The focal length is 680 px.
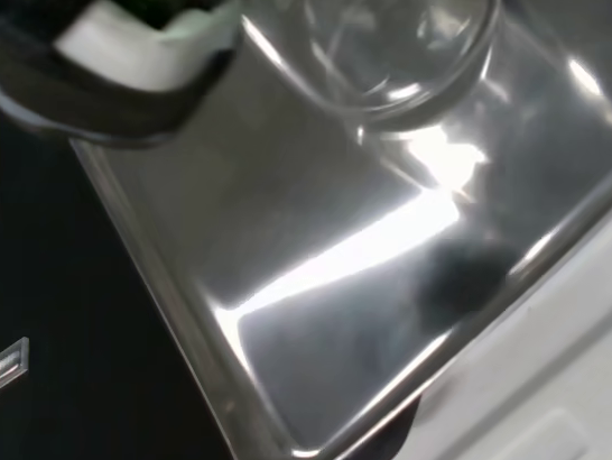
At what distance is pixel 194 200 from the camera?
18.8 centimetres

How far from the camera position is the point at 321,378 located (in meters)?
0.142

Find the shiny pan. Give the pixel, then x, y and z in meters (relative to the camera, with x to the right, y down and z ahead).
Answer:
(339, 290), at (0.007, 0.013, 0.147)

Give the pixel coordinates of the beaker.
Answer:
[399, 29]

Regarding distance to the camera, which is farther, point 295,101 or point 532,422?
point 295,101

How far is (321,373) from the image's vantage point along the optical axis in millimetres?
142

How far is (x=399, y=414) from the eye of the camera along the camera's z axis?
12.9 centimetres

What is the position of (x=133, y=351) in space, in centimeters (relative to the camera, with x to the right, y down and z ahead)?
(-6.8, 4.8, 27.4)

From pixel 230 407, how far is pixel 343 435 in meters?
0.031

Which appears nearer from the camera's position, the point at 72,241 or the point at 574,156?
the point at 574,156

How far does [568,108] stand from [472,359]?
5.1cm

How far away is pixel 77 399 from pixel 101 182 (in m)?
0.119

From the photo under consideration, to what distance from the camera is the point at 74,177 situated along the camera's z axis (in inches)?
14.20

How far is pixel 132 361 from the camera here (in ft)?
0.893

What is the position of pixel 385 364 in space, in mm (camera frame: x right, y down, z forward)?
(15, 26, 134)

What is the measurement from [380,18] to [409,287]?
7.3 cm

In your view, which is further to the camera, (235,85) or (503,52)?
(235,85)

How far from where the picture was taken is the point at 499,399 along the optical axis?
4.67 inches

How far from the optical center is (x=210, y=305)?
170 millimetres
